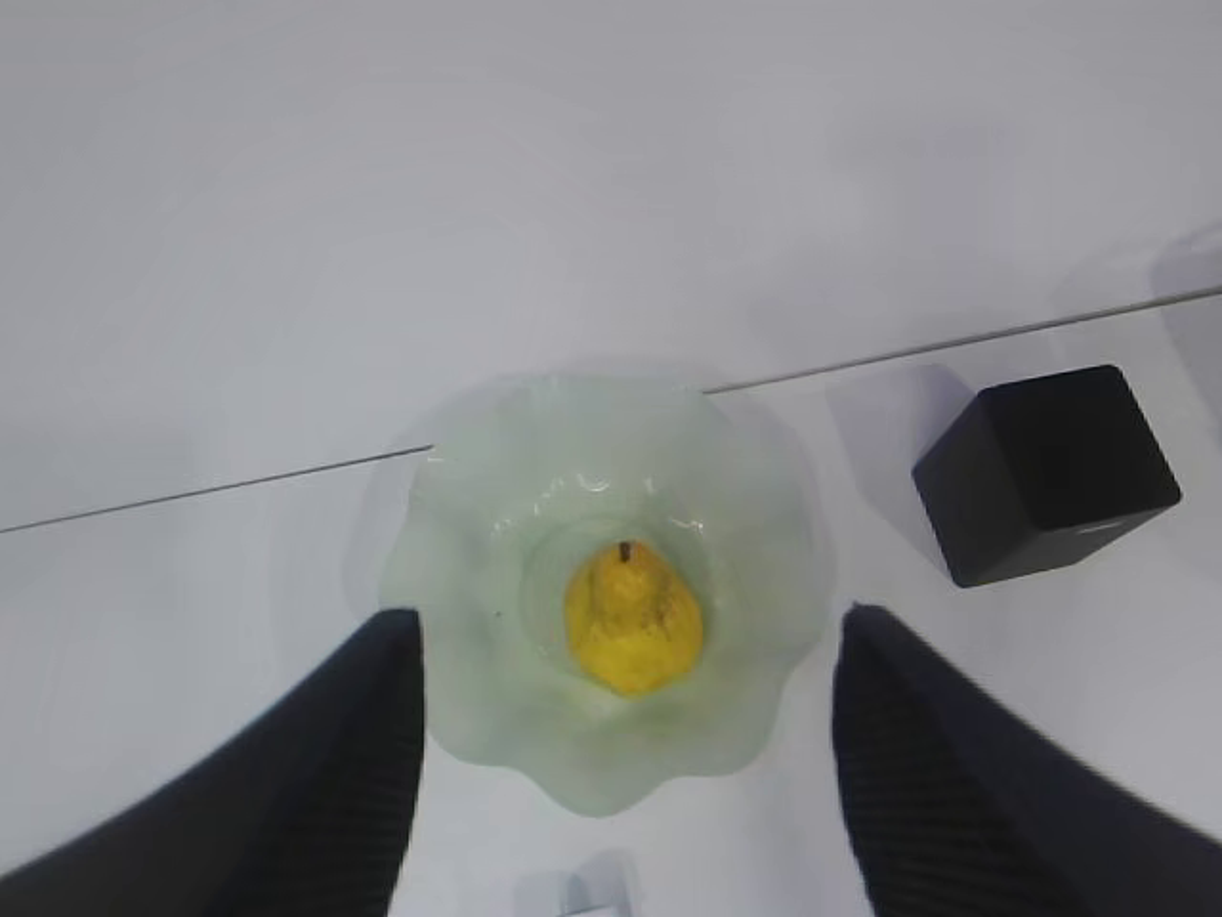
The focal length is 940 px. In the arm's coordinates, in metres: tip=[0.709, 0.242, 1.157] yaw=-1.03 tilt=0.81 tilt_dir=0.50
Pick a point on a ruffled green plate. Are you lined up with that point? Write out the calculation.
Ruffled green plate: pixel (478, 726)
Where the gripper would land if lowered straight down: (582, 816)
Gap right in the image ≈ -0.050 m
Gap up in the image ≈ 0.038 m
Image right, in the arm's axes = (cos(yaw), sin(yaw)) = (cos(-1.03), sin(-1.03)) = (0.515, -0.857)
Image up, in the arm's axes = (-sin(yaw), cos(yaw)) = (0.857, 0.515)
Move = gap right × image right + gap up × image up = -0.050 × (0.515, -0.857) + 0.038 × (0.857, 0.515) = (0.007, 0.062) m
Goal = tip + move = (0.709, 0.242) + (0.007, 0.062) = (0.716, 0.304) m
Length of the move = √(0.007² + 0.062²) = 0.062 m
Lined up (within 0.02 m)? 0.062 ≥ 0.02, so no
